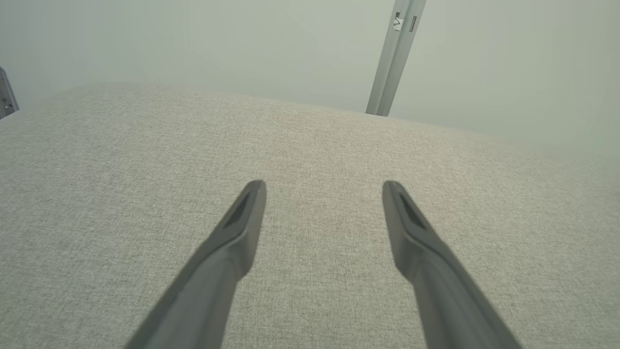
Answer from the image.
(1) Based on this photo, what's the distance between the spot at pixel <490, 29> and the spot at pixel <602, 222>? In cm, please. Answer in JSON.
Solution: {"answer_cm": 56.0}
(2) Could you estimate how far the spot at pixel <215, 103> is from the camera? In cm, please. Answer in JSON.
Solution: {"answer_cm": 41.8}
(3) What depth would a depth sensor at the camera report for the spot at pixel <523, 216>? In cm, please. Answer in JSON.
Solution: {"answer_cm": 29.2}
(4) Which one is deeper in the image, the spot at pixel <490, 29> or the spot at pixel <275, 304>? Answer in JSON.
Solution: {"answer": "spot at pixel <490, 29>"}
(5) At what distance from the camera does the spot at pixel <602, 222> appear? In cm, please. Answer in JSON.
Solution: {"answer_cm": 31.0}
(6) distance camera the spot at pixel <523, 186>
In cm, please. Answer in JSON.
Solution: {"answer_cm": 34.2}
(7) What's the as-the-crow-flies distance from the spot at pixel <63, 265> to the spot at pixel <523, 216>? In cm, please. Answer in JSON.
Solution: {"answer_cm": 39.7}
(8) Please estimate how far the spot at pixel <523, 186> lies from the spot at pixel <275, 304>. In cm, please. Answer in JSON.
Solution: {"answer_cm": 32.7}
